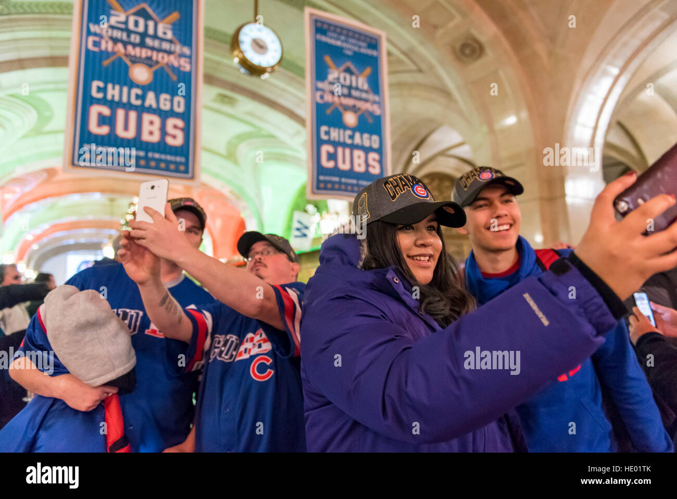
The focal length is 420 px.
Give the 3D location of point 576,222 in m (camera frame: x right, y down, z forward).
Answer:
(4.05, -0.46, 7.23)

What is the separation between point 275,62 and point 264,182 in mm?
8964

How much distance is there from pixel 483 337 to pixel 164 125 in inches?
173

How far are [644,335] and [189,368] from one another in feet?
7.64

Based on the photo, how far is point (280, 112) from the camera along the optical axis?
1216cm

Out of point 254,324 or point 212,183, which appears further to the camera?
point 212,183

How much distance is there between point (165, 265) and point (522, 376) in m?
2.31

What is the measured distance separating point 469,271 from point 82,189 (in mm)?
19839

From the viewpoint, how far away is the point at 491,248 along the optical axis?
2104 millimetres

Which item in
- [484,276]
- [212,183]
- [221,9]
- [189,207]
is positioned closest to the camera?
[484,276]

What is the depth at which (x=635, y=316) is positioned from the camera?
7.27 ft

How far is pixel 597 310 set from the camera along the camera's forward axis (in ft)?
2.39

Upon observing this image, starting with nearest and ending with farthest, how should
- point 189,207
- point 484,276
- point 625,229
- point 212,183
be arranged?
point 625,229, point 484,276, point 189,207, point 212,183

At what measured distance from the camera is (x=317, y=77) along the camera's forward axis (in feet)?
17.8

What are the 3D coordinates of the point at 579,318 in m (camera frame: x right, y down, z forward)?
(0.41, 0.12, 0.73)

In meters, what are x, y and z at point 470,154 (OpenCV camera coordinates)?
(4.02, -2.89, 12.94)

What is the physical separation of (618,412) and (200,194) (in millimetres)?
18559

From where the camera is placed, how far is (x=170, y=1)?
4.76 meters

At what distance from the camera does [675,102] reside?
923 cm

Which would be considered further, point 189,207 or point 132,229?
point 189,207

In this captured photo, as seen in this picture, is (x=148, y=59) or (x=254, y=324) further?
(x=148, y=59)

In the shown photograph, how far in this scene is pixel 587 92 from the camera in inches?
288

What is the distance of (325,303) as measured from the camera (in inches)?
42.1
